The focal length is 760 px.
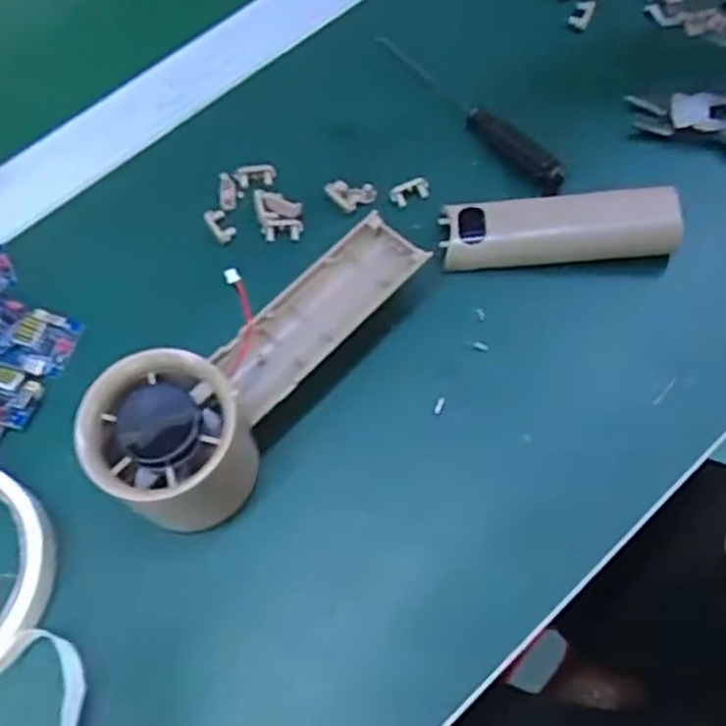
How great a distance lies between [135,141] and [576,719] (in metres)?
0.37

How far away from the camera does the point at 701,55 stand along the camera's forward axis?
40.4 cm

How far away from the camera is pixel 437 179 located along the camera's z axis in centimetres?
38.0

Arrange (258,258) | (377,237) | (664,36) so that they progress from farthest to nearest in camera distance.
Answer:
(664,36)
(258,258)
(377,237)

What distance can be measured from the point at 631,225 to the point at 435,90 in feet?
0.41

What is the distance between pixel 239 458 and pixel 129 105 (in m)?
0.21

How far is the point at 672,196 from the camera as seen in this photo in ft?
1.14

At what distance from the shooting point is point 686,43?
1.339ft

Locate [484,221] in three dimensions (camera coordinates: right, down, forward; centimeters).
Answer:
(5.6, -6.6, 35.5)

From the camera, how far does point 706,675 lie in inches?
14.86

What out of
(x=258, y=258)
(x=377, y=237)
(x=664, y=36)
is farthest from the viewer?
(x=664, y=36)

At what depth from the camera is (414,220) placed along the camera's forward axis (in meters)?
0.37

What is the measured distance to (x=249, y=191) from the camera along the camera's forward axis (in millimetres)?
378

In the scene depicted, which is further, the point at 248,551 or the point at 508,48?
the point at 508,48

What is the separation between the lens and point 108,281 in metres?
0.41

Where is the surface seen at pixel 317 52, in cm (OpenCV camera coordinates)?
(-2.5, -16.8, 41.3)

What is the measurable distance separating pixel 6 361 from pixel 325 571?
172 millimetres

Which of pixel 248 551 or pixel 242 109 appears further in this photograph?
pixel 242 109

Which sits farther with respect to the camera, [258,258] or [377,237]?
[258,258]

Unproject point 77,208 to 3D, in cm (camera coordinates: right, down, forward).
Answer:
(-14.7, -7.9, 39.3)

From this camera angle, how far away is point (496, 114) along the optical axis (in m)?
0.39

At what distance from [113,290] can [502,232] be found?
0.21 metres

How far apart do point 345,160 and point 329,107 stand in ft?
0.10
